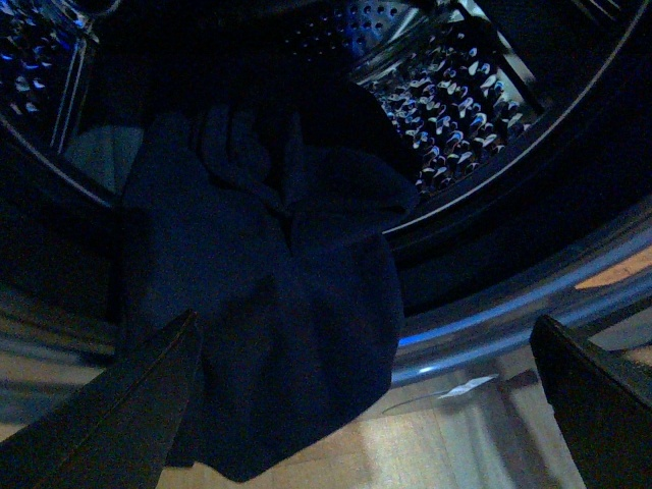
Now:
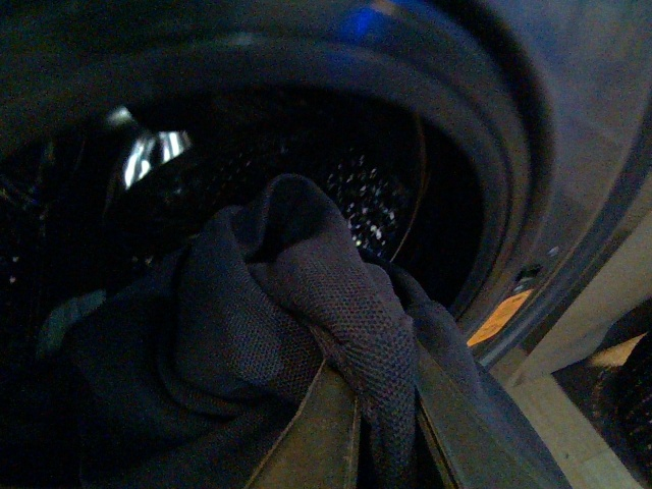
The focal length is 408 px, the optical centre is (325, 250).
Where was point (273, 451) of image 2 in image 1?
on the gripper
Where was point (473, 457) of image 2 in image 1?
on the gripper
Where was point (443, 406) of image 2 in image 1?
on the gripper
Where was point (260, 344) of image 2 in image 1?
moved
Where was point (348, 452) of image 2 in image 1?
on the gripper
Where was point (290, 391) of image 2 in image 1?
moved
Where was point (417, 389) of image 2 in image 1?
on the gripper
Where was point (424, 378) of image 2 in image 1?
on the gripper
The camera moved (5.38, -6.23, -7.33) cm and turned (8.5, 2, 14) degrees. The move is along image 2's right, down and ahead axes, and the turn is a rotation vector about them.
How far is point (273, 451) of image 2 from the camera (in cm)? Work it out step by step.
In image 1: it moves with the camera, so can't triangulate
Depth ≈ 6.1 cm
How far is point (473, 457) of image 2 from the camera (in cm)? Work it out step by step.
In image 1: it moves with the camera, so can't triangulate
Depth ≈ 6.0 cm
